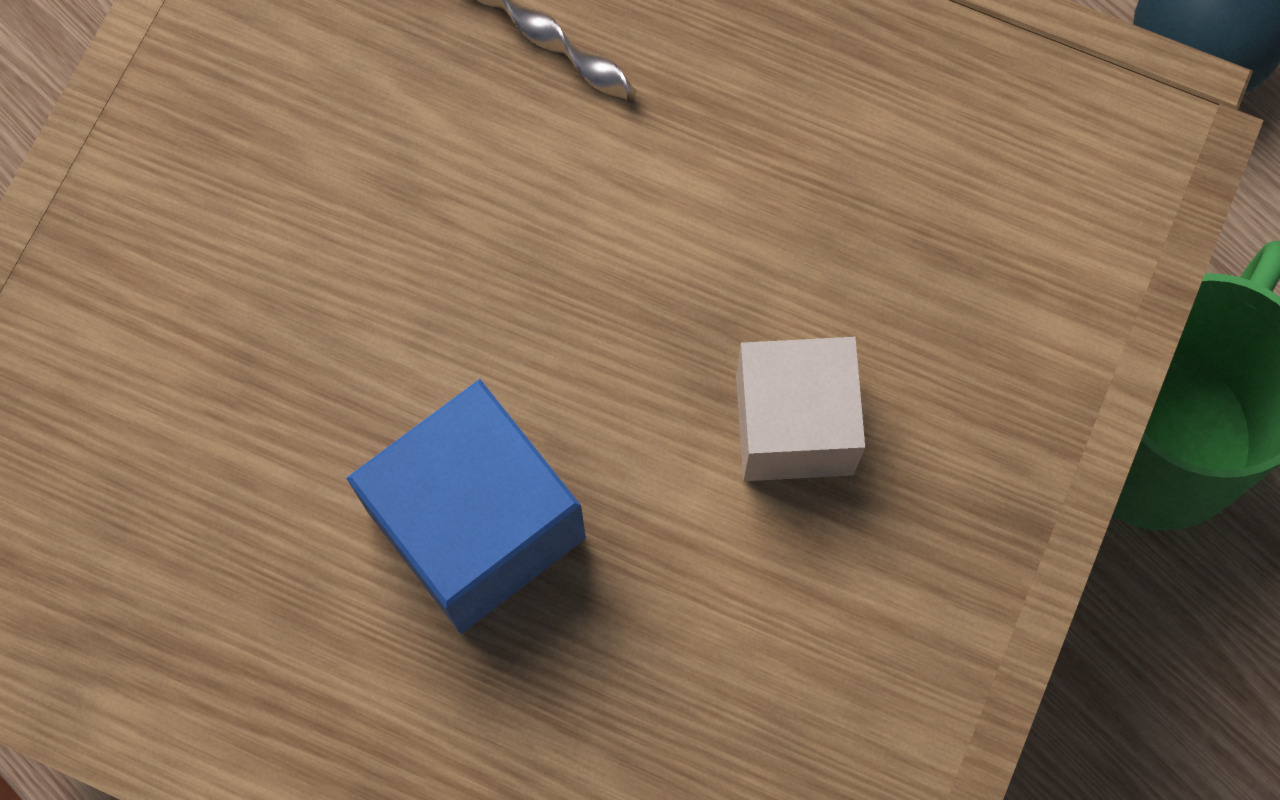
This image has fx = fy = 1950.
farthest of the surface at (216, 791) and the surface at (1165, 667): surface at (1165, 667)
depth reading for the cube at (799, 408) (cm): 50.8
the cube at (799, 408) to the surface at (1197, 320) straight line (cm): 34.5
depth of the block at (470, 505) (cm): 48.9
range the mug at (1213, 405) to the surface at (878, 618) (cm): 36.1
